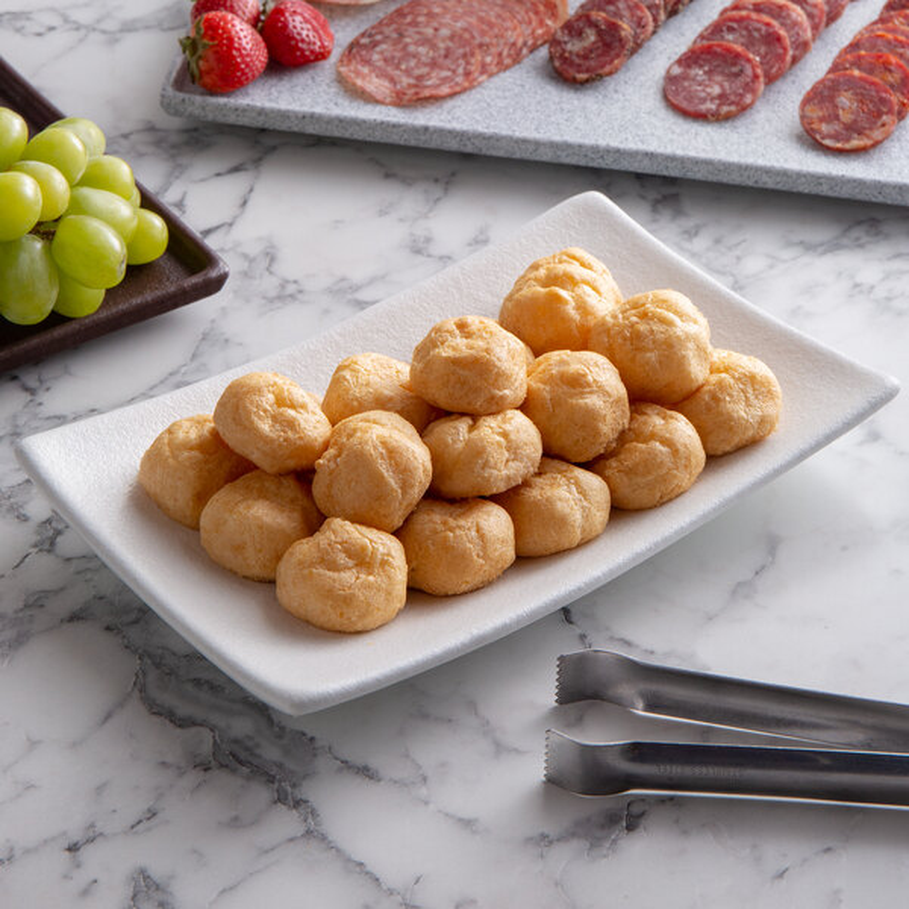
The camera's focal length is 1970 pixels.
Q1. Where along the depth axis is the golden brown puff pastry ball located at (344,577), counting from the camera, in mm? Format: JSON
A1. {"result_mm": 573}

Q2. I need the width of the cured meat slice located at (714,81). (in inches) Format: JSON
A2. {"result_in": 1.7}

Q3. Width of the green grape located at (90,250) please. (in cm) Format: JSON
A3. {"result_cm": 2.2}

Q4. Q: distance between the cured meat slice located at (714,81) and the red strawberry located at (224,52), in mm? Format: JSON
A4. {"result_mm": 206}

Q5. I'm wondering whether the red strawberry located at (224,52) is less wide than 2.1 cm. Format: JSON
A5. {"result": false}

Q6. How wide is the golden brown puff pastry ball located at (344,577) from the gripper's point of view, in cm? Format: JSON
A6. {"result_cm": 3.8}

